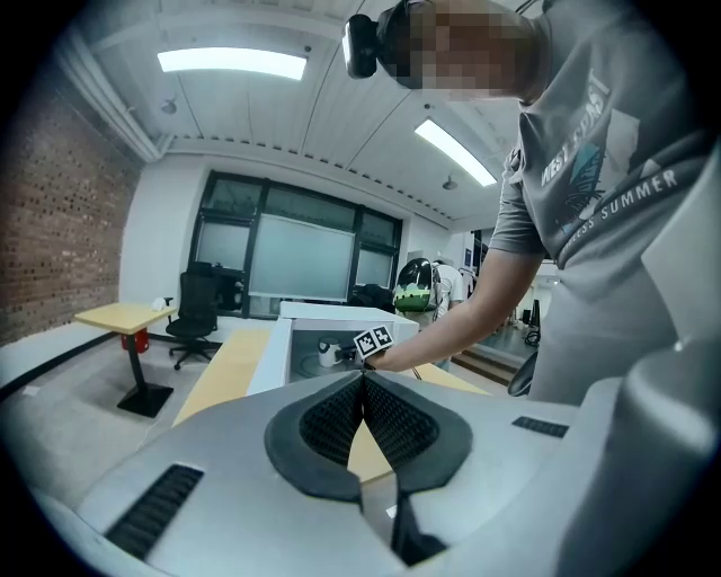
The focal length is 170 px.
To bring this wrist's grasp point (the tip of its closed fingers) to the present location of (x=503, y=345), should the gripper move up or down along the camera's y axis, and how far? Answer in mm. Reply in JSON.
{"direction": "down", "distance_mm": 1166}

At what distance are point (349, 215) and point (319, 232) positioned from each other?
0.71 meters

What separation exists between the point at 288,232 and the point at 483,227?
378.2 cm

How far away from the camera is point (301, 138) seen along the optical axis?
5.690ft

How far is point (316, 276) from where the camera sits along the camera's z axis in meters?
2.90

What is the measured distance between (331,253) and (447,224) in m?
2.79

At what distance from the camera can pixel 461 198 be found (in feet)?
8.83

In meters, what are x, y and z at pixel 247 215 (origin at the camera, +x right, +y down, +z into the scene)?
(-1.801, -1.146, 2.237)

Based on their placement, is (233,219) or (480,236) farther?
(480,236)

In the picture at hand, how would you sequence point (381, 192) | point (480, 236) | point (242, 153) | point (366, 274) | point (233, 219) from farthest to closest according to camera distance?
point (480, 236) → point (366, 274) → point (381, 192) → point (233, 219) → point (242, 153)

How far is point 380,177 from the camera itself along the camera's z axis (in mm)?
2542

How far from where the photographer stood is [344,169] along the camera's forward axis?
2.43m

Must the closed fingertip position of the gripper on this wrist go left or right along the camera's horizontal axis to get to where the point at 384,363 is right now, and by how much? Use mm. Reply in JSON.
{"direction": "right", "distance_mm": 50}

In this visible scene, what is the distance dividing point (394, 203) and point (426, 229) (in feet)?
3.18

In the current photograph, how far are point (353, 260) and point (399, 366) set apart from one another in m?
2.81

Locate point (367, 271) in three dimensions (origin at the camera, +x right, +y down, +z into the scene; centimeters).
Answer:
(10.0, -35.4, 330.8)

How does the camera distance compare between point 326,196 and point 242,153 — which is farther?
point 326,196

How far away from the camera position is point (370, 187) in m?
2.68

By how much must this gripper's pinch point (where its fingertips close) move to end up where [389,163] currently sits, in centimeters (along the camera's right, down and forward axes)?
(38.4, -190.8, 205.9)

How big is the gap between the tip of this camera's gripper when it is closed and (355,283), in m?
3.06

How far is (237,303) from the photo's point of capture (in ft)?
7.65

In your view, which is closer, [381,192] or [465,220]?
[381,192]

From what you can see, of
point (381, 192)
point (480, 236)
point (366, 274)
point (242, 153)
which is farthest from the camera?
point (480, 236)

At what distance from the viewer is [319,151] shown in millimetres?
2011

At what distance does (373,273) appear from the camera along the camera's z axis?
336.4 cm

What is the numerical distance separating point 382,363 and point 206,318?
7.656 feet

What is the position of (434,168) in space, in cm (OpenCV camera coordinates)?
(104.1, -175.9, 206.4)
